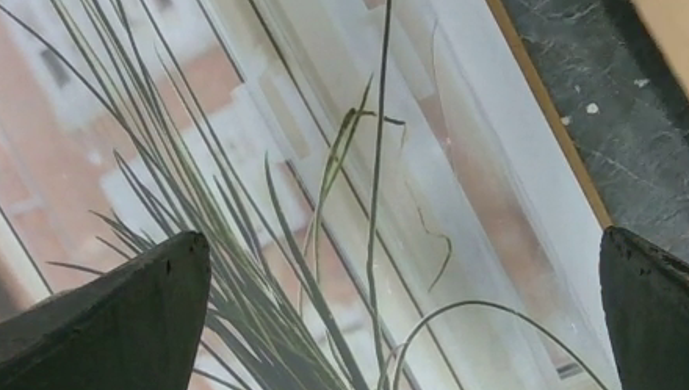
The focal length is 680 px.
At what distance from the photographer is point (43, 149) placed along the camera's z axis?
218mm

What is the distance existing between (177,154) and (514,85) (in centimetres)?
10.0

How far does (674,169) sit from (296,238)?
105 mm

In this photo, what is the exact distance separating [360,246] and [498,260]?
3.9cm

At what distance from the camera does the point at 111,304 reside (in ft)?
0.34

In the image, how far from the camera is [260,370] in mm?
217

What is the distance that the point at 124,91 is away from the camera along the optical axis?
203 mm

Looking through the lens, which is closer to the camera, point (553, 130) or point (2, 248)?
point (553, 130)

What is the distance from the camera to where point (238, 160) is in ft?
0.65

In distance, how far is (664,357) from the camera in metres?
0.11

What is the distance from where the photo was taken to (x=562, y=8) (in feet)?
0.54

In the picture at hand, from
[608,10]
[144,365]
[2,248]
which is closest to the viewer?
[144,365]

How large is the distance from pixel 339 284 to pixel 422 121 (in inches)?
2.15

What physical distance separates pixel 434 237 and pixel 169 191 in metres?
0.08

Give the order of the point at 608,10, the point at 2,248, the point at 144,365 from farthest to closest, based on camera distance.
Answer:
the point at 2,248 → the point at 608,10 → the point at 144,365

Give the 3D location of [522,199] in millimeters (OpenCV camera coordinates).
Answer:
(47, 1, 177)

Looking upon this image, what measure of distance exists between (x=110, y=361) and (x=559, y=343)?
0.411 ft

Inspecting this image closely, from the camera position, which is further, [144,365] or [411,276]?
[411,276]

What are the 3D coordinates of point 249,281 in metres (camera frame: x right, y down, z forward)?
(-0.028, 0.026, 0.209)

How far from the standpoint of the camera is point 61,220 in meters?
0.22

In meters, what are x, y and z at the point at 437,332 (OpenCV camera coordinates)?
(0.027, 0.039, 0.195)

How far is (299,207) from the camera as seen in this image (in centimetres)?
19.7

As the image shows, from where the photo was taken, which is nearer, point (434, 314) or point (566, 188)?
point (566, 188)
